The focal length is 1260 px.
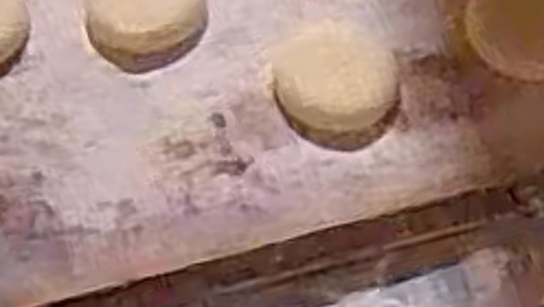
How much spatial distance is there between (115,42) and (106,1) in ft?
0.079

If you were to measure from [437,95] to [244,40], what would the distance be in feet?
0.324

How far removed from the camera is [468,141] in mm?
605

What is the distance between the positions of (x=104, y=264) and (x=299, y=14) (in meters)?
0.168

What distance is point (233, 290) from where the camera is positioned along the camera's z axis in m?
0.573

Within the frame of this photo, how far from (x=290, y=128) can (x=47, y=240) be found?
12.7 cm

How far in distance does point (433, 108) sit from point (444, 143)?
0.77 inches

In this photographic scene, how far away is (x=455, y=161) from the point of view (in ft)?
1.963

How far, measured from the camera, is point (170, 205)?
57.8cm

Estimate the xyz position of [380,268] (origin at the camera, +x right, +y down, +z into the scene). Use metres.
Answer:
(0.050, 0.053, 0.589)

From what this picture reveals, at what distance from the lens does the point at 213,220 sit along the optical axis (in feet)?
1.886

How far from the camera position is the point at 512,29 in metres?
0.639

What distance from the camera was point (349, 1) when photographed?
643mm

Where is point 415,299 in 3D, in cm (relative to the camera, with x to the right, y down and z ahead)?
(6.6, 6.7, 58.2)

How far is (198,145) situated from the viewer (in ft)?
1.952

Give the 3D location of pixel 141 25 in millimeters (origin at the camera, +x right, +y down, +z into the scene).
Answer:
(-65, -64, 625)

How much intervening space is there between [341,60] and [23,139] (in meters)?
0.160

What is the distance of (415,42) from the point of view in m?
0.633
